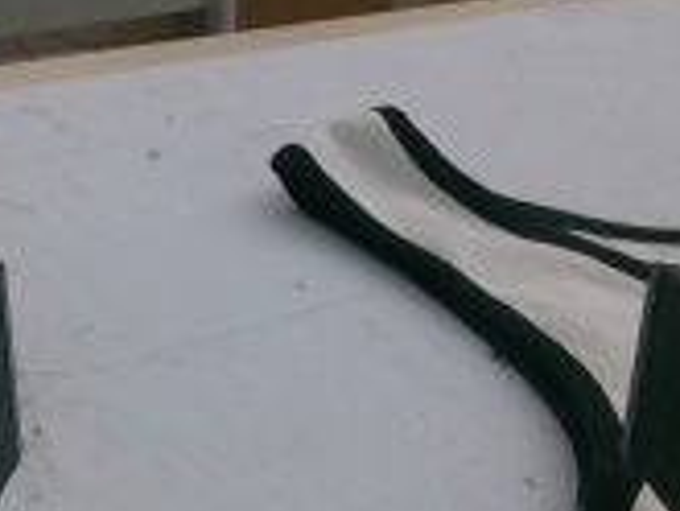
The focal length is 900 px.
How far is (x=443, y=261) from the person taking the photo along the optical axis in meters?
0.259

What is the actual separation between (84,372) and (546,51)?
32.1 centimetres

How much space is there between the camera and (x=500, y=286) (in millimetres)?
259

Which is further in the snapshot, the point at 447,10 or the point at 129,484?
the point at 447,10

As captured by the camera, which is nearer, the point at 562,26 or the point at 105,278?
the point at 105,278

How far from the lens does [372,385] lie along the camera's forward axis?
21.6cm

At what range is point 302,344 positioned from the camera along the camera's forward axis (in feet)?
0.748

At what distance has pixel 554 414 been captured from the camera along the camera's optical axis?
8.29 inches

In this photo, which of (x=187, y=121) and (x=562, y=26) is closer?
(x=187, y=121)

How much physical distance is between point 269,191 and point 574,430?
0.454 ft

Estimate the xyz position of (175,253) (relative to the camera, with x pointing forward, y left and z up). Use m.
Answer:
(0.264, 0.050, 0.000)

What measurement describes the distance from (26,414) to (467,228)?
15.2 cm

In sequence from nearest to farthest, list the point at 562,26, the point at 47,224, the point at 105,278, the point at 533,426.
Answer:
the point at 533,426 → the point at 105,278 → the point at 47,224 → the point at 562,26

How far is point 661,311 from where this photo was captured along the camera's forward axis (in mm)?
106

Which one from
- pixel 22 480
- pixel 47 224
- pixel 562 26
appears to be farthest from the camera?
pixel 562 26

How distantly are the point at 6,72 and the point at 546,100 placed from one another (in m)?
0.238

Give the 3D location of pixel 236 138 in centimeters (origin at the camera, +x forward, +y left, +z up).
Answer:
(34.2, 4.0, 4.4)

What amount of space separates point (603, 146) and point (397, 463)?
0.669 feet

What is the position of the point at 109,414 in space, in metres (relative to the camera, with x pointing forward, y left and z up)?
(0.198, 0.053, -0.036)

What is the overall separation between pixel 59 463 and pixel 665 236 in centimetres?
19.8

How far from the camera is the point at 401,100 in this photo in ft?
1.266

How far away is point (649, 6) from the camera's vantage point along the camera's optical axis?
21.61 inches

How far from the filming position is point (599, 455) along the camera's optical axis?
0.637ft
